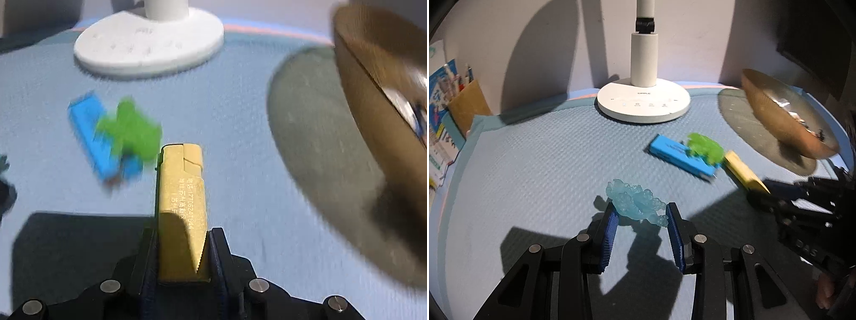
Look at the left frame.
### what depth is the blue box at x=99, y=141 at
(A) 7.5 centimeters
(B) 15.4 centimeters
B

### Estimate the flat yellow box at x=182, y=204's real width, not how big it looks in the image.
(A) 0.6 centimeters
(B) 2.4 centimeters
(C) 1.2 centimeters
B

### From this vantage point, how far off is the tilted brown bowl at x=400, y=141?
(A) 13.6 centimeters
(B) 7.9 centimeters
B

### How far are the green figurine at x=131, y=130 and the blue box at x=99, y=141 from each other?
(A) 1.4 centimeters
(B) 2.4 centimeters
B

